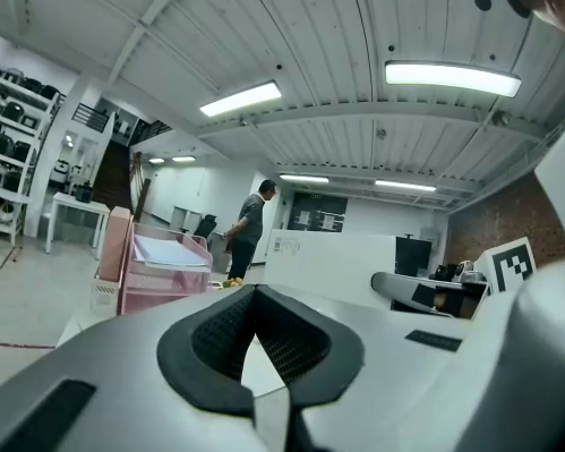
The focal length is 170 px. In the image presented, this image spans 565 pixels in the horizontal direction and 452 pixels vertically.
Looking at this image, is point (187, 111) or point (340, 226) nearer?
point (187, 111)

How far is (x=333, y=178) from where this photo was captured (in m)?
4.215

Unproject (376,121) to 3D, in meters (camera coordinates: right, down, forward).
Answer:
(1.362, -1.386, 2.018)

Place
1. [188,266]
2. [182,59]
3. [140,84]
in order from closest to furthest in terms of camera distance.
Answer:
[188,266] → [182,59] → [140,84]

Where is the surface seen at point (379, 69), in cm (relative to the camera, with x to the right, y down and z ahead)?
(105.6, -149.4, 121.3)

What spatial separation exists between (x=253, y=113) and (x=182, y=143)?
9.041 ft

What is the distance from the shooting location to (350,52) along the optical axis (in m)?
1.108

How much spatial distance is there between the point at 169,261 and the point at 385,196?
4.805 metres

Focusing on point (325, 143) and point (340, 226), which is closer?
point (325, 143)

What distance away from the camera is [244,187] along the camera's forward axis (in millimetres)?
3804

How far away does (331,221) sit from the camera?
447.8cm

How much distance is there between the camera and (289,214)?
484.6 centimetres

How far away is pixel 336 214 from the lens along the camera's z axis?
4.446 m

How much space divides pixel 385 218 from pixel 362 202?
71.1cm

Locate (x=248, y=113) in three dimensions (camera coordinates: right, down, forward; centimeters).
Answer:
(-51.2, -182.9, 238.4)

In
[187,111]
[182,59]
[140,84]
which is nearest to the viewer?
[182,59]

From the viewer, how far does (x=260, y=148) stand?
11.852 feet

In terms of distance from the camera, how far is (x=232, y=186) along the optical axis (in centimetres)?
392.3

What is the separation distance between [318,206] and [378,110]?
10.110 ft

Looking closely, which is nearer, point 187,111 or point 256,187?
point 187,111

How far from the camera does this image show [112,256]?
35.2 cm

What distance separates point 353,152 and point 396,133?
0.937 meters

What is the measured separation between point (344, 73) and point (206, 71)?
1696 mm
